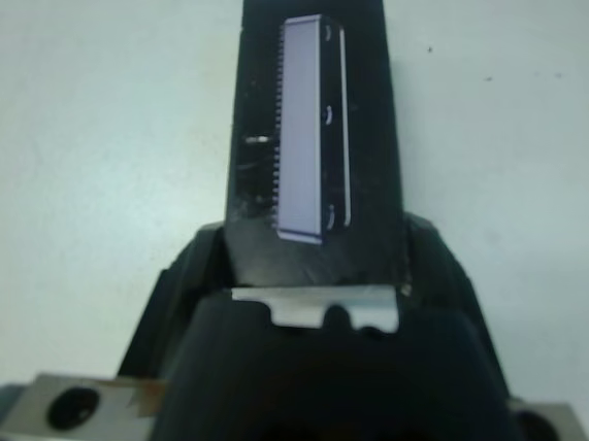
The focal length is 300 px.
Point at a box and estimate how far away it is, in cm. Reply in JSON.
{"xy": [315, 218], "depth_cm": 9.6}
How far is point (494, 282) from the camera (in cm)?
14.1
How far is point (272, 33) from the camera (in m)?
0.11
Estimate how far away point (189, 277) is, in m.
0.08
